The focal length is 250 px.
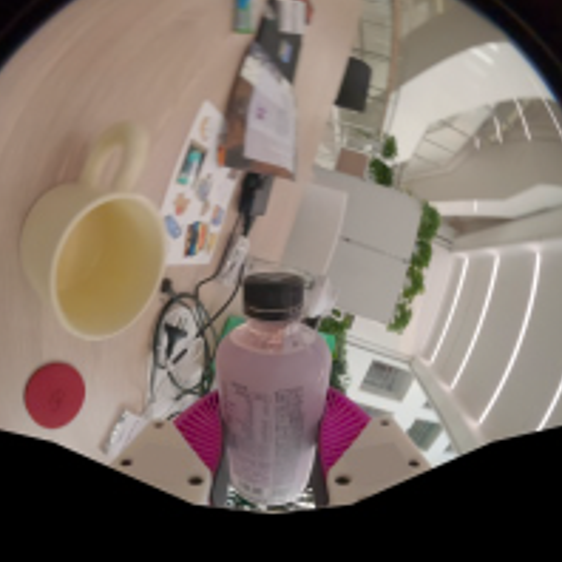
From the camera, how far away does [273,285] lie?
97mm

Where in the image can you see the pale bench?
(126, 86)

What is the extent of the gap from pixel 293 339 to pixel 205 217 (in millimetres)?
292

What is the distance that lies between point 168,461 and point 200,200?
0.315 meters

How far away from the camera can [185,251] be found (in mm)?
328

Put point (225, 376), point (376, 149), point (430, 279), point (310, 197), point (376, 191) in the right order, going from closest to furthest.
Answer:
point (225, 376)
point (310, 197)
point (376, 191)
point (376, 149)
point (430, 279)

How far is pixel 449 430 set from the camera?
11.309ft

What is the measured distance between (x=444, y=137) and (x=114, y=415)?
5.461 meters

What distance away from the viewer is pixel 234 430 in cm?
10.0

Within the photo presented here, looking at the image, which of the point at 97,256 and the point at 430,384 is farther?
the point at 430,384

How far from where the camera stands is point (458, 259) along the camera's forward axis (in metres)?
5.457

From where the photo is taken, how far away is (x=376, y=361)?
5.680 meters

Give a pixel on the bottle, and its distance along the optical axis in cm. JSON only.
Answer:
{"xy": [271, 384], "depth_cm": 9.1}

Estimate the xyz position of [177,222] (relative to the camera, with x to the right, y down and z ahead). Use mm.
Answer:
(-130, -74, 287)

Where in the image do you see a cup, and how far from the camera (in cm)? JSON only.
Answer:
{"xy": [109, 259], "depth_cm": 16.4}

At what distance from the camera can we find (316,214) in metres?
0.953

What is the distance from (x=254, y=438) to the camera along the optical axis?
0.097m

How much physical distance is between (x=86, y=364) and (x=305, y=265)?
2.894 ft

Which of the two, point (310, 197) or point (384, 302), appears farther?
point (384, 302)

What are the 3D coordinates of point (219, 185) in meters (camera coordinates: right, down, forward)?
(-0.091, -0.144, 0.347)
